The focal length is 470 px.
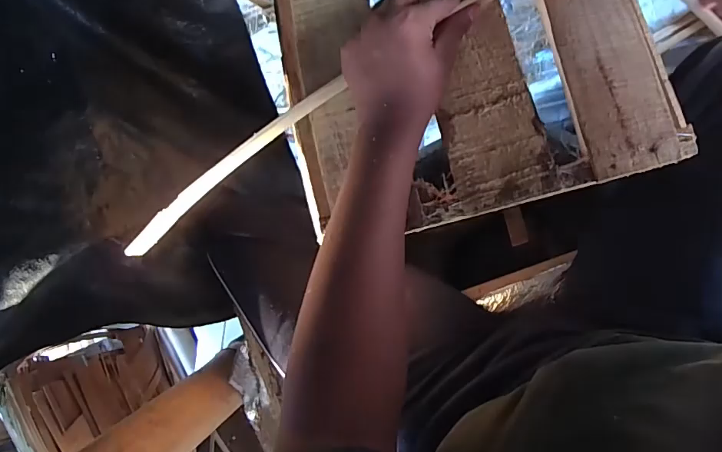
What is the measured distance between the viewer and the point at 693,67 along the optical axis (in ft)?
1.487

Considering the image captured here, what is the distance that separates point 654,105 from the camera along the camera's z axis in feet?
1.106

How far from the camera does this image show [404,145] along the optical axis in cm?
34.9

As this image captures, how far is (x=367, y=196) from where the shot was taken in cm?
34.2

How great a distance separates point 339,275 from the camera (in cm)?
33.0

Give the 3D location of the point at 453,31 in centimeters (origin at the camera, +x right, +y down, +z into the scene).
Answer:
(7.2, -15.9, 36.0)

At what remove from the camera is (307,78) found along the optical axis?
415mm

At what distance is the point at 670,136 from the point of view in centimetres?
33.4

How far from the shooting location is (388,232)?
0.342 meters

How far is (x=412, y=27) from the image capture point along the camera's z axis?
0.328 metres

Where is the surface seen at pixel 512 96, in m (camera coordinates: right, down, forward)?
(0.127, -0.110, 0.375)

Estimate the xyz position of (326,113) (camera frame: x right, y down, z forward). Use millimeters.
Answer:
(-33, -98, 412)

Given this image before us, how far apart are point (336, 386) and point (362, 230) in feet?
0.364

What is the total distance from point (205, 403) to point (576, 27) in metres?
0.617

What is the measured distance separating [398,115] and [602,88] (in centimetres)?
17.9
